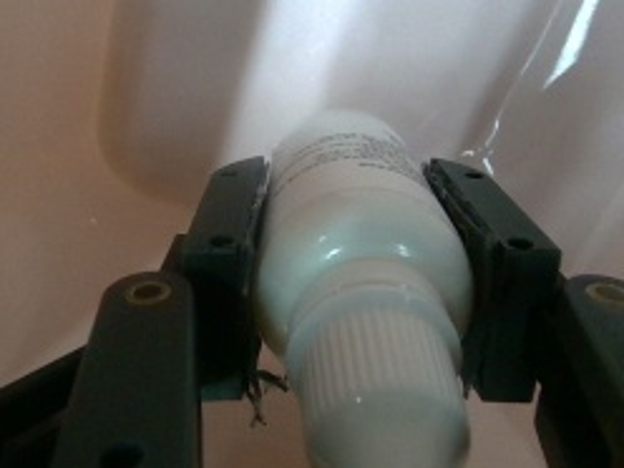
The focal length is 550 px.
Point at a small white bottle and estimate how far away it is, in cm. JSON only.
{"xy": [363, 293], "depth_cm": 6.8}
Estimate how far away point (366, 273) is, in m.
0.071
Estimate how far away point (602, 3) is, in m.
0.126
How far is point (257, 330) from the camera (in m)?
0.081
